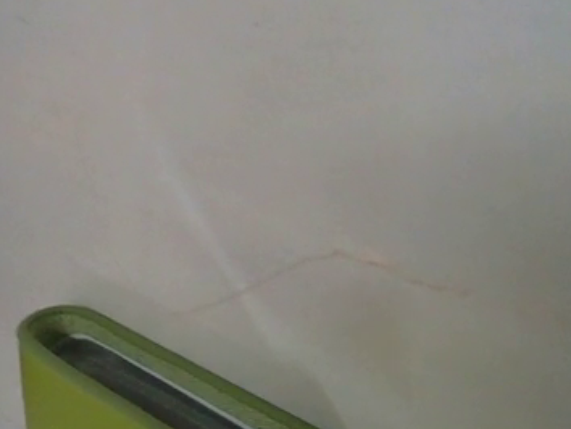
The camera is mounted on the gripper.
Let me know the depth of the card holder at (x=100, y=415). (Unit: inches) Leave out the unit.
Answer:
4.4
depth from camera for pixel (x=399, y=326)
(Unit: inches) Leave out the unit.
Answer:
3.5
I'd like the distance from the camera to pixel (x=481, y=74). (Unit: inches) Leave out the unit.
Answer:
2.9
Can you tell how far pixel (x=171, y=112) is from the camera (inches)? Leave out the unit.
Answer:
4.1
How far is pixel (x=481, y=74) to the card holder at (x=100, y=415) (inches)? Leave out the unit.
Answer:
3.3
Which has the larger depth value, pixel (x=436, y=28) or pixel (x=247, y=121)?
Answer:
pixel (x=247, y=121)
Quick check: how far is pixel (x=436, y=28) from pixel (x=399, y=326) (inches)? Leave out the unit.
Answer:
1.5
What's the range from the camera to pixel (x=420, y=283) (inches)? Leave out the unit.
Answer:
3.3
